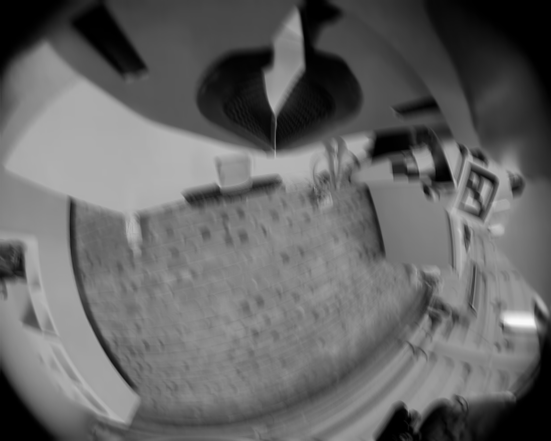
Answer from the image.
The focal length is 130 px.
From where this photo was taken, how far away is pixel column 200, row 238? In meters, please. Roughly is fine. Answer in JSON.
{"answer_m": 0.60}
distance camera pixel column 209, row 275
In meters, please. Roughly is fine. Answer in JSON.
{"answer_m": 0.58}
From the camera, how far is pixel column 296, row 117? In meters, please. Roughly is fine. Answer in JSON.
{"answer_m": 0.08}
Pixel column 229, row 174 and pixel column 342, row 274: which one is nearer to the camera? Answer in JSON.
{"answer": "pixel column 229, row 174"}
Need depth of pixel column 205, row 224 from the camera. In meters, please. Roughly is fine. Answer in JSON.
{"answer_m": 0.61}
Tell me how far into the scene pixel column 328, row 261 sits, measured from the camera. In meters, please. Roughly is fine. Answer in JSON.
{"answer_m": 0.78}
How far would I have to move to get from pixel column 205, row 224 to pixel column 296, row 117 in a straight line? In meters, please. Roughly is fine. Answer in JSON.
{"answer_m": 0.65}
